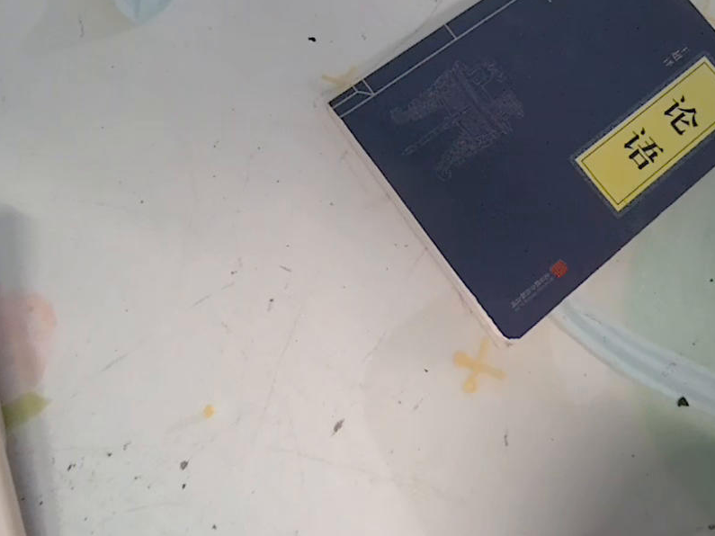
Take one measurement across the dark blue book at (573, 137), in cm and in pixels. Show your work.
Physical span ≈ 12.8 cm
Edges: (468, 8), (645, 225)
Span in pixels = √((645 − 468)² + (225 − 8)²) = 280 px
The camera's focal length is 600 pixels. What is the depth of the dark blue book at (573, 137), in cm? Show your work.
Distance from the camera = focal length × physical span ÷ span in pixels = 600 × 12.8 ÷ 280 = 27.4 cm
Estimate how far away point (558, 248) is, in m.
0.265
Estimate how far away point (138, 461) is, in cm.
23.1
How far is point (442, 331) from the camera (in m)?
0.261
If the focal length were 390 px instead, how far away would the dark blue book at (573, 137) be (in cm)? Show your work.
Distance from the camera = focal length × physical span ÷ span in pixels = 390 × 12.8 ÷ 280 = 17.8 cm
